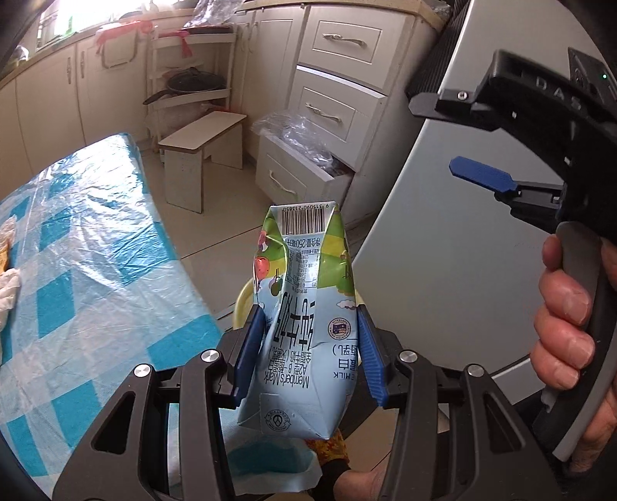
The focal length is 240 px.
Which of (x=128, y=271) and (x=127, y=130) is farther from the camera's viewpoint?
(x=127, y=130)

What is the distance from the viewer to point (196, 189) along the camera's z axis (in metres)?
0.73

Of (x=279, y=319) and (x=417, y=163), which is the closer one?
(x=279, y=319)

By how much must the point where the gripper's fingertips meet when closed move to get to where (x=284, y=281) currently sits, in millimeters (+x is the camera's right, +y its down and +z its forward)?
(-11, -19, -13)

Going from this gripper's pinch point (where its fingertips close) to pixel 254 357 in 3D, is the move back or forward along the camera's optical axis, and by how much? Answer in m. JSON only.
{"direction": "back", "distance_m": 0.041}

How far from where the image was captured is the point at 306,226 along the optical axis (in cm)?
13.5

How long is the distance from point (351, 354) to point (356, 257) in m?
0.41

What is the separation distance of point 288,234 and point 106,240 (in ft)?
0.60

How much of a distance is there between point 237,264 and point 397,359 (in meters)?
0.67

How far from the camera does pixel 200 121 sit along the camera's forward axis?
2.429 feet

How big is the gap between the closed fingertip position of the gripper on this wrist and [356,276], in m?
0.40

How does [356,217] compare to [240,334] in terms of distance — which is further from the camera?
[356,217]

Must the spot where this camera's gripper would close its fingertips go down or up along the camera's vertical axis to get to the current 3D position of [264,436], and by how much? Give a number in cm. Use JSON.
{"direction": "down", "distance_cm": 7.9}

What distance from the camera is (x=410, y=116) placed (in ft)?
1.72

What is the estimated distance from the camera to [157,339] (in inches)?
5.02

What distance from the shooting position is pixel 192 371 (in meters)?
0.06

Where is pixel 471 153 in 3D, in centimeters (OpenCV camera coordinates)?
(22.0, -13.1, 24.2)

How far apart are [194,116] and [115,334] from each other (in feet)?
3.49

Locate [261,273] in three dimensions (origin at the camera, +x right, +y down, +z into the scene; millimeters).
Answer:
(-25, 12, 127)

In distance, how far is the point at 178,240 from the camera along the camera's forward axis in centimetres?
70.0

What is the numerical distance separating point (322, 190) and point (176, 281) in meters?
0.47

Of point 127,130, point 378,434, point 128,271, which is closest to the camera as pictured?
point 128,271

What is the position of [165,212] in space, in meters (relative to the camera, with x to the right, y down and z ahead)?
(-0.524, -0.143, 0.763)

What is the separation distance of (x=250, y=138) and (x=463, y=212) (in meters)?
0.88

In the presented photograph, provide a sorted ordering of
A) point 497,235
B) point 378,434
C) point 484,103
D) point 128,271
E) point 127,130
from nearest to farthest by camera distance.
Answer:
point 484,103
point 128,271
point 497,235
point 378,434
point 127,130

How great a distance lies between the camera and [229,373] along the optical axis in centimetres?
6.9

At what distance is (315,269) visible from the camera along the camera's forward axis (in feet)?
0.40
